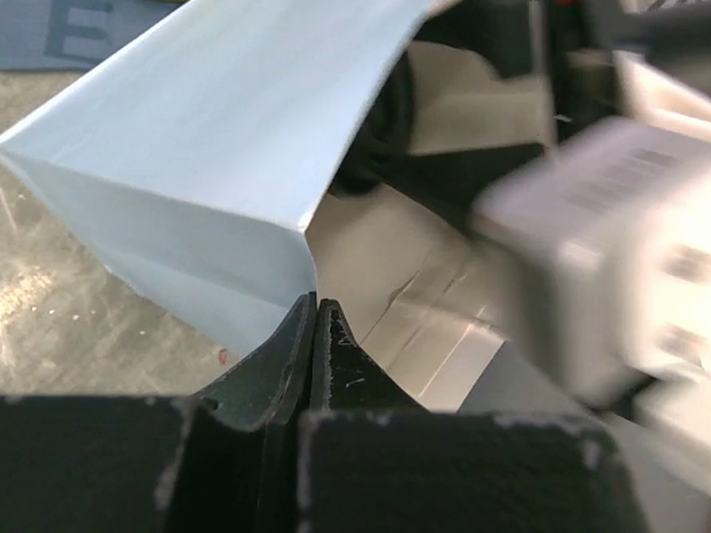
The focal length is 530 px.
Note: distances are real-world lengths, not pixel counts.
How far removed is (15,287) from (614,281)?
36.9cm

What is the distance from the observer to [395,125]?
24.3 cm

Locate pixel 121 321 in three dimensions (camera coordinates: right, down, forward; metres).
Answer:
(-0.163, 0.038, 0.364)

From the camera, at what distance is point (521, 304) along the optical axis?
4.18 inches

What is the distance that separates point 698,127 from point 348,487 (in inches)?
3.97

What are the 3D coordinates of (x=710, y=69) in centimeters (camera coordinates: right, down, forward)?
(9.2, -5.1, 13.7)

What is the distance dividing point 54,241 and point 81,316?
0.06 m

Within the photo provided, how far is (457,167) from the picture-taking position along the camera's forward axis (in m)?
0.24

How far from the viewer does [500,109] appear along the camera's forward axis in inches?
10.14

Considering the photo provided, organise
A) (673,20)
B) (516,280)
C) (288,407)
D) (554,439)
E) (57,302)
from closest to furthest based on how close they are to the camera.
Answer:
1. (554,439)
2. (288,407)
3. (516,280)
4. (673,20)
5. (57,302)

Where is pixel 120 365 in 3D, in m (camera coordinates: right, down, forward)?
(-0.162, 0.068, 0.360)

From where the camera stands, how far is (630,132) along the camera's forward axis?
0.10 metres

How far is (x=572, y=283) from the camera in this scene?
3.44 inches

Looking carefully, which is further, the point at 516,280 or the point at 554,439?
the point at 516,280

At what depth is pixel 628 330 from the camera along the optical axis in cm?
8.9

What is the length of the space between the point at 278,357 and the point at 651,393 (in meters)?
0.07

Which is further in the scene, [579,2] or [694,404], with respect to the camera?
[579,2]

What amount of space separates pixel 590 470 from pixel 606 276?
0.198ft

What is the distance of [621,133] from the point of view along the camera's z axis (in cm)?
10.5

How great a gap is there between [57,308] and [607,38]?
352mm

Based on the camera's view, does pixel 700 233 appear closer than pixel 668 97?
Yes

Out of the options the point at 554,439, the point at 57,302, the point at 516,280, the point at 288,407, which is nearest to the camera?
the point at 554,439

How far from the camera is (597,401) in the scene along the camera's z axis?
0.10m
